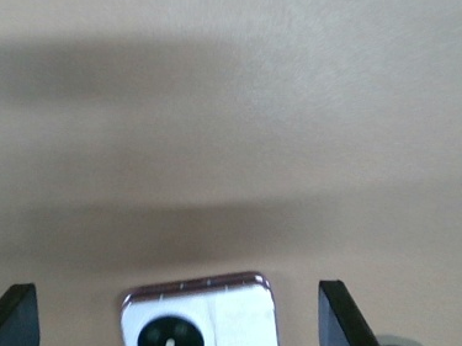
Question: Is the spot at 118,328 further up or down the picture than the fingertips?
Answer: down

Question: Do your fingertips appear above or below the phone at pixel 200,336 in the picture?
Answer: above

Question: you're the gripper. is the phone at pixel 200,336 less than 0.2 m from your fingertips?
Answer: yes

